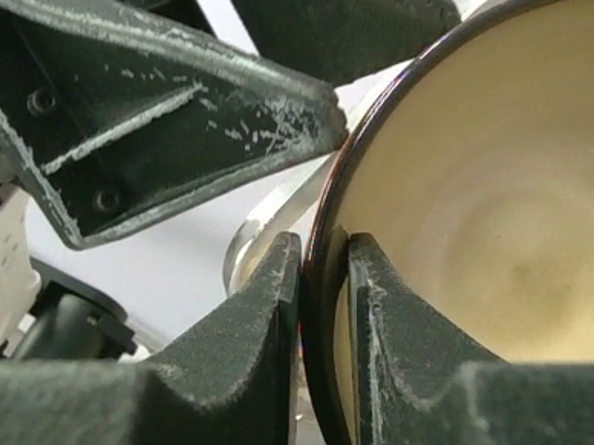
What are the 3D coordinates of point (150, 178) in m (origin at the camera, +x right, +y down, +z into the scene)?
(-0.035, -0.011, 0.160)

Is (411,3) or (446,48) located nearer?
(446,48)

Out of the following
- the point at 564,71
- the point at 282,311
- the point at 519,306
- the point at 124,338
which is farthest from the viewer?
the point at 124,338

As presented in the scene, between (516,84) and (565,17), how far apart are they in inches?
0.73

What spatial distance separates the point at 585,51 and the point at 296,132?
75 millimetres

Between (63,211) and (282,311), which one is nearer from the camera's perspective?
(282,311)

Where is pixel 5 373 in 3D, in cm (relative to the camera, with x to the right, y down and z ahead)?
(-1.5, 0.8, 3.6)

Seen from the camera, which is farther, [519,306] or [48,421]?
[519,306]

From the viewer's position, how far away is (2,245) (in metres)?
0.402

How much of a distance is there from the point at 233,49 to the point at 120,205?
0.055m

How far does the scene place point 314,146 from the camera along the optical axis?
0.131m

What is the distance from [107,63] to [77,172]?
0.106 feet

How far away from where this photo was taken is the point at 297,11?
209 millimetres

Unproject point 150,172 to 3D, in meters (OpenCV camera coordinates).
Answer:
(-0.034, -0.012, 0.159)

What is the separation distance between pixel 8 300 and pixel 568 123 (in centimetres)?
40.5

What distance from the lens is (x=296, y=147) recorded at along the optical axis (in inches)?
5.22

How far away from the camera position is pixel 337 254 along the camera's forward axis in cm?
13.8

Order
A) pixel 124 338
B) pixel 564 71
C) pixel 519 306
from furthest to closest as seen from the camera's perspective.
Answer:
pixel 124 338 > pixel 519 306 > pixel 564 71

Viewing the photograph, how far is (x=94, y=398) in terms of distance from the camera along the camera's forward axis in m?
0.035

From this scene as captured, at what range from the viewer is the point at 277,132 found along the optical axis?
0.133 m

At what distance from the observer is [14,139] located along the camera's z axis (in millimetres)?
160

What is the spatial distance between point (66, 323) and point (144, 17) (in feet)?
1.394

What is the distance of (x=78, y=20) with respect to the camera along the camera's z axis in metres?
0.140
